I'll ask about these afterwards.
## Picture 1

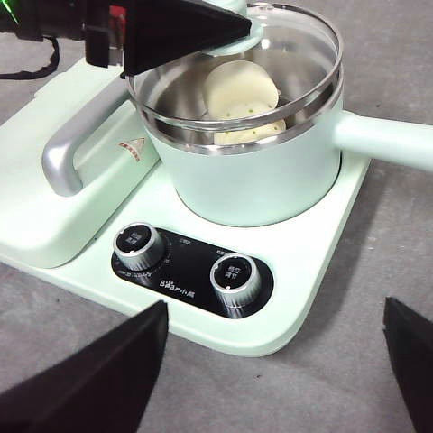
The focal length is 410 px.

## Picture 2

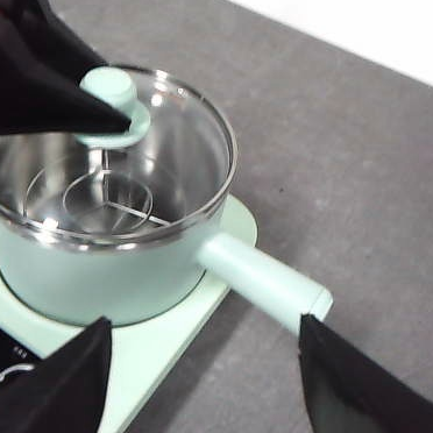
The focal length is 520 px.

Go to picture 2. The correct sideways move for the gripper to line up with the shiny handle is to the right.
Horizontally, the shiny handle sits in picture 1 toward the left.
